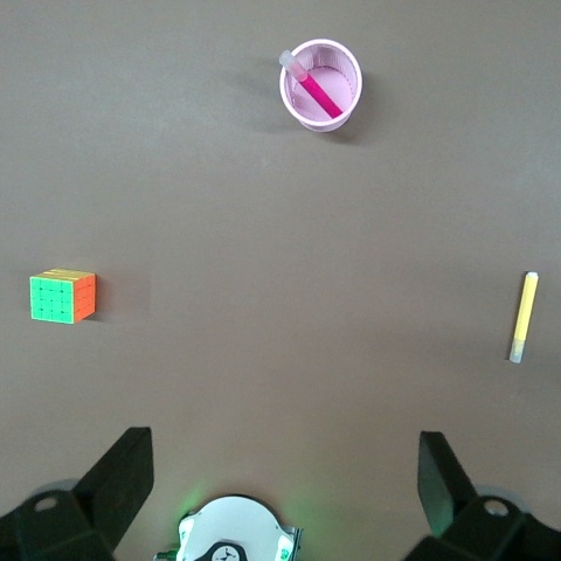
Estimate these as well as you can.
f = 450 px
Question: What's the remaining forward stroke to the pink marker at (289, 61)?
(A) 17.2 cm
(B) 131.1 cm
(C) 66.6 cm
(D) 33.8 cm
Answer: D

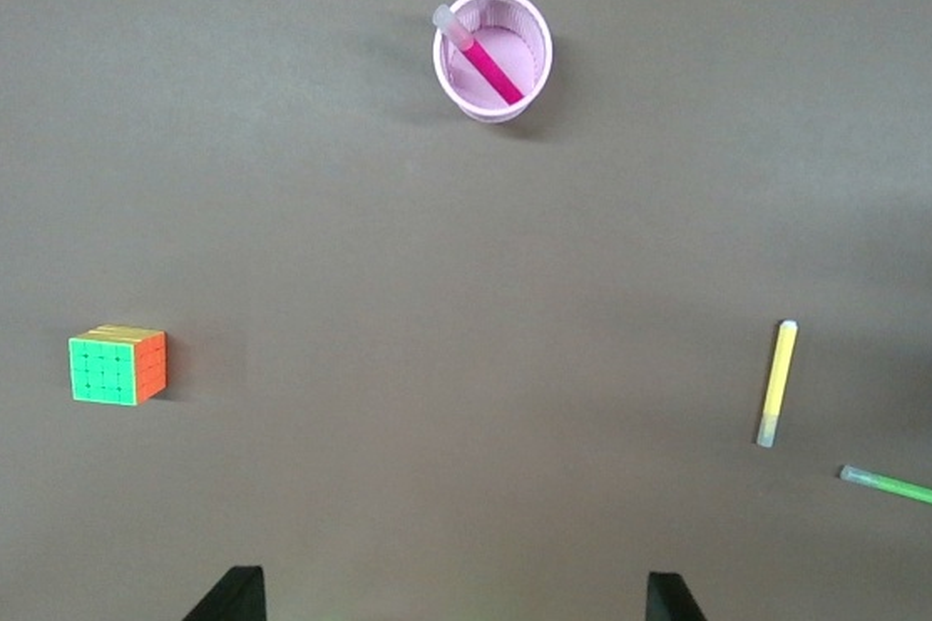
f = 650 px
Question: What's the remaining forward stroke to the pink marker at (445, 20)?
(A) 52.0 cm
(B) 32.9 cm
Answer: B

